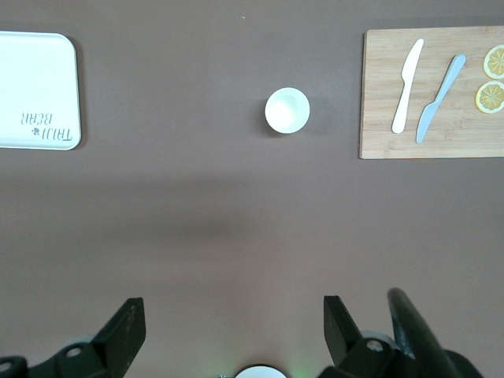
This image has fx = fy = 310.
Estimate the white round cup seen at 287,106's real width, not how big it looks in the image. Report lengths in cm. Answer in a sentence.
The white round cup seen at 287,106 measures 7.7 centimetres across.
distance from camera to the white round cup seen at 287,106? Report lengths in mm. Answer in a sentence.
In this image, the depth of the white round cup seen at 287,106 is roughly 559 millimetres.
